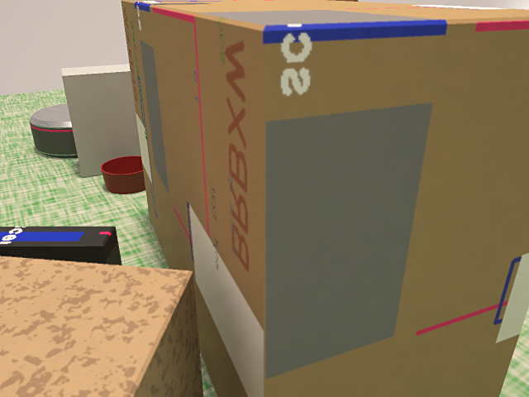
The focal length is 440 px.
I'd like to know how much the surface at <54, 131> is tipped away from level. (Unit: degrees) 89°
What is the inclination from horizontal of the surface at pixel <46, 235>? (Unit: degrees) 0°
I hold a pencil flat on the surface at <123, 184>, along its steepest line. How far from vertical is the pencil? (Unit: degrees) 6°
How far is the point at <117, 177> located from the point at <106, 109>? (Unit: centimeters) 6.2 cm
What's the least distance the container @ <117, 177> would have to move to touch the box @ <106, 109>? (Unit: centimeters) 0.9 cm
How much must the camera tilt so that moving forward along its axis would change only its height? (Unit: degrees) 64°
